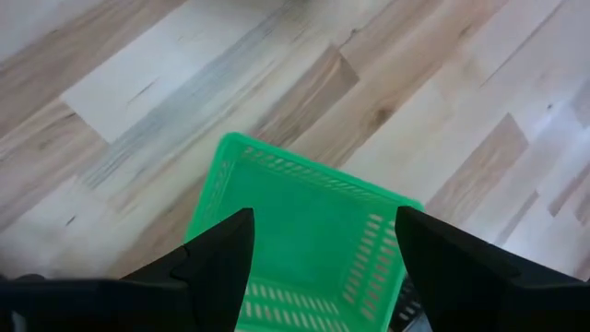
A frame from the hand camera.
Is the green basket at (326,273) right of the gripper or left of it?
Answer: Right.
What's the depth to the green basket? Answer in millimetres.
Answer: 261mm.
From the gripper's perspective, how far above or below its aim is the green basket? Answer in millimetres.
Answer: Down: 120mm.
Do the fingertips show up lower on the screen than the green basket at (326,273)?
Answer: No.
